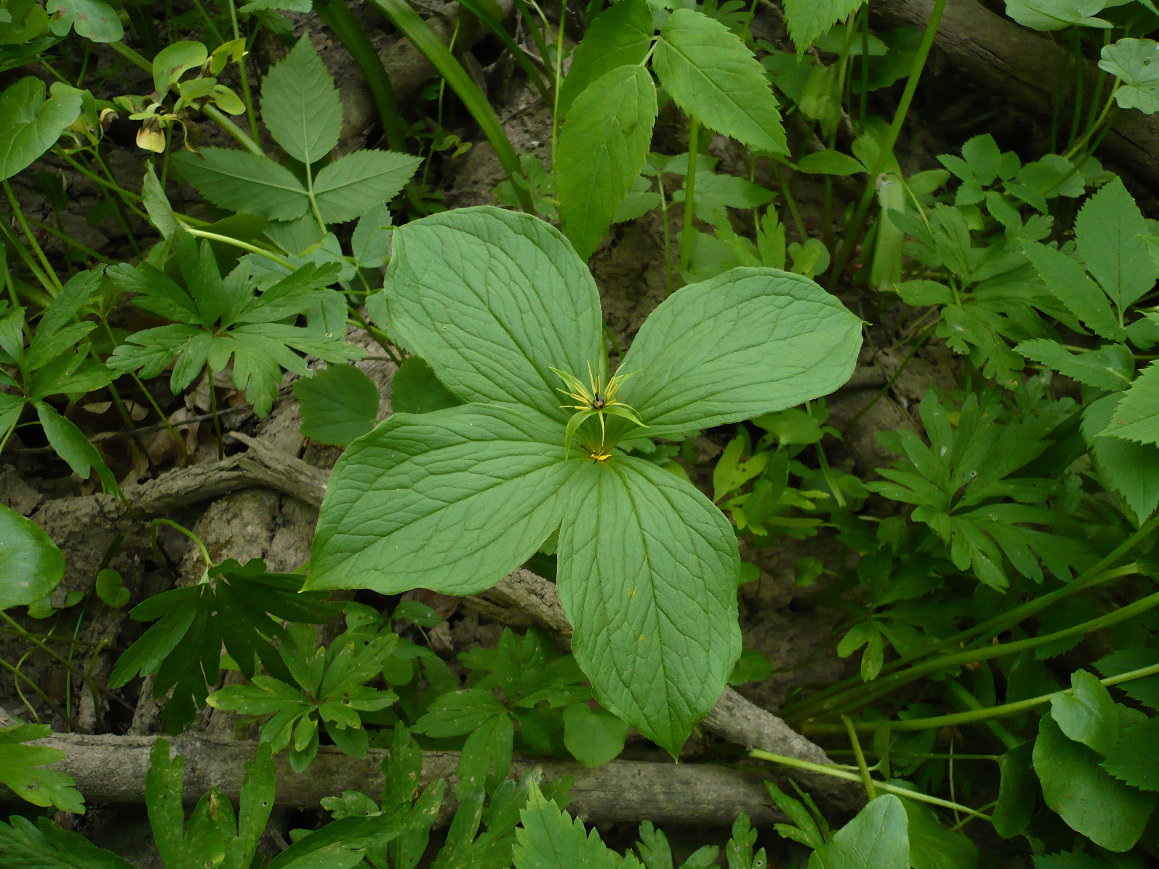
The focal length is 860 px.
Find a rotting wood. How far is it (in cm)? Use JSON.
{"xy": [337, 774], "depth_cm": 30.7}
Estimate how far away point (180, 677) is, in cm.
29.5
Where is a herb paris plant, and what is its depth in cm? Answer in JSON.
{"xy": [595, 490], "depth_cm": 25.2}
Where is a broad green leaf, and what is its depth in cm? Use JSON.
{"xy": [649, 596], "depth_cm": 24.0}
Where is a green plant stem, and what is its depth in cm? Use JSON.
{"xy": [858, 779], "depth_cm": 32.1}
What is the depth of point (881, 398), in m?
0.436
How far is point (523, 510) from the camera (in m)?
0.243
